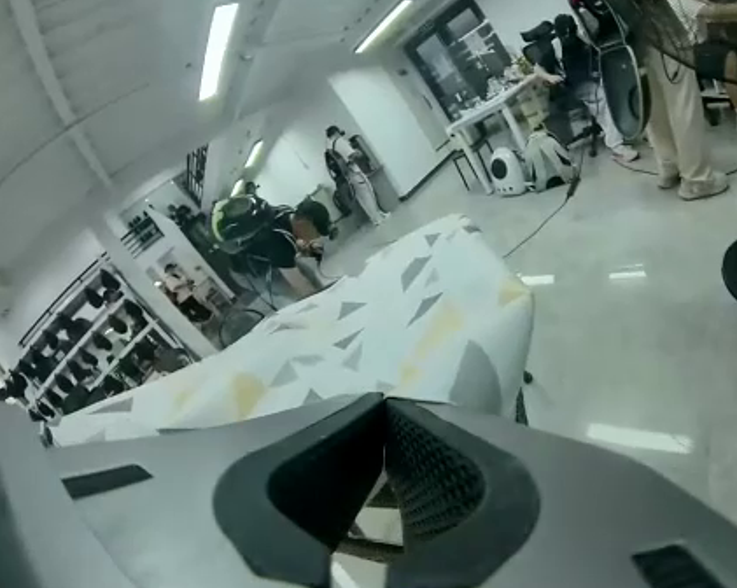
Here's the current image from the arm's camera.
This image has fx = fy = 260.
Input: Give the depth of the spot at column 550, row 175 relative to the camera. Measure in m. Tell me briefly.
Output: Somewhere near 1.64 metres.
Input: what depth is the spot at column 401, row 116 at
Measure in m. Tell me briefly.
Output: Looks like 4.27 metres.
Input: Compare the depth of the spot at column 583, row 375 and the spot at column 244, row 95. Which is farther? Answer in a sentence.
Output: The spot at column 244, row 95 lies farther out.
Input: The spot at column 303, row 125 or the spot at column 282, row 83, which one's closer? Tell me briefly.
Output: Should be the spot at column 282, row 83.
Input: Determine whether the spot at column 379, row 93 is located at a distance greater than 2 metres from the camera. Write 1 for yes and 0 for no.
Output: 1
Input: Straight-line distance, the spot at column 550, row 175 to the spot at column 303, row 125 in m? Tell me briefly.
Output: 4.22 metres
